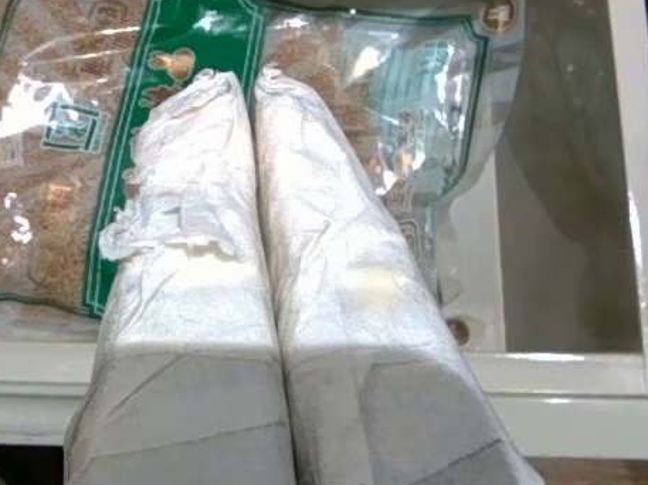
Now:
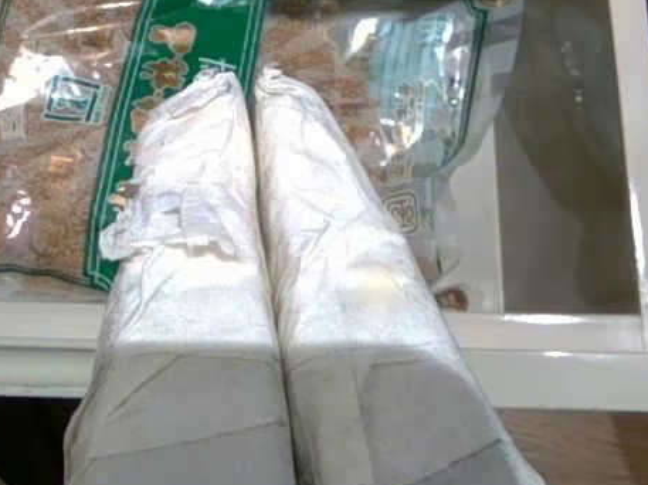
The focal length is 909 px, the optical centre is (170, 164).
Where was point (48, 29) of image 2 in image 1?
[47, 55]
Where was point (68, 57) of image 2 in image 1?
[67, 84]
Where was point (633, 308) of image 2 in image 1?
[635, 346]
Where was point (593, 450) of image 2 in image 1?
[593, 462]
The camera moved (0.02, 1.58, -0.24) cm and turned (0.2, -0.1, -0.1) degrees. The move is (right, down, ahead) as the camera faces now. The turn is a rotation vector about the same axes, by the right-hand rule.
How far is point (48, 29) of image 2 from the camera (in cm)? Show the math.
In image 1: (47, 55)
Lens distortion: small
With the camera's turn undone = (47, 55) rotated by (-0.2, 0.1, 0.1) degrees = (49, 58)
Shift in y = 58 - 29 = 29 px
Pixels from centre = 58 - 164 = -106 px
Depth = (focal length * move down - pixels from centre * move ahead) / shift = (909 * 1.58 - (-106) * (-0.24)) / 29 = (1436.22 - 25.44) / 29 = 1410.78 / 29 = 48.6 cm
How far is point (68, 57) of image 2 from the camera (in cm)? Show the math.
In image 1: (67, 84)
Lens distortion: small
With the camera's turn undone = (67, 84) rotated by (-0.2, 0.1, 0.1) degrees = (69, 87)
Shift in y = 87 - 57 = 30 px
Pixels from centre = 87 - 164 = -77 px
Depth = (focal length * move down - pixels from centre * move ahead) / shift = (909 * 1.58 - (-77) * (-0.24)) / 30 = (1436.22 - 18.48) / 30 = 1417.74 / 30 = 47.3 cm
